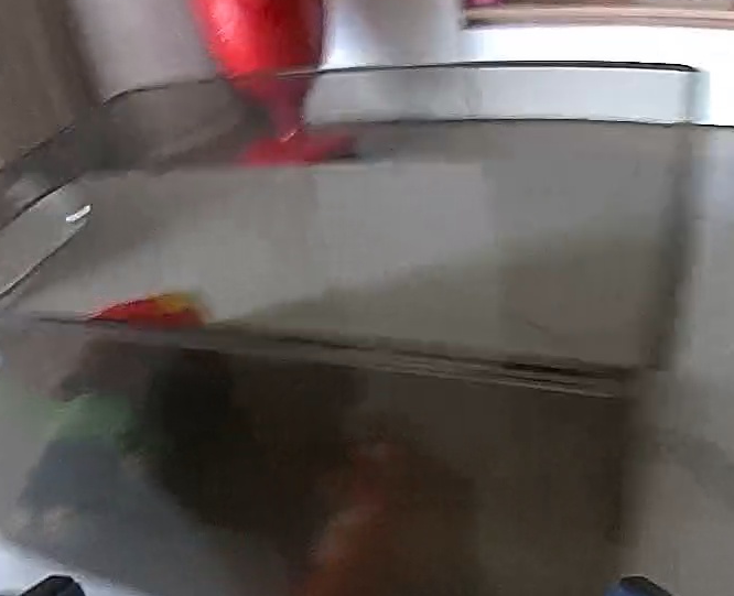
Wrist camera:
The surface at column 230, row 3 is how far from the camera (centimetres)?
Answer: 138.6 centimeters
What is the true 3D distance from the surface at column 328, row 177 to the surface at column 276, row 117 (centimetres)?
Answer: 3.9 centimeters
dist the surface at column 3, row 550 to the surface at column 634, row 151 (centimetres)?
Answer: 32.0 centimeters
For this image, is the camera closer to the surface at column 276, row 117 or not, when compared with the surface at column 547, row 591? Reply YES or NO.
Answer: NO
Compare the depth of the surface at column 328, row 177 and the surface at column 634, row 151; which is closer to the camera?
Answer: The surface at column 634, row 151
From this vantage point, how far off is the surface at column 291, row 111 (centimetres)?
Answer: 37.9 centimeters
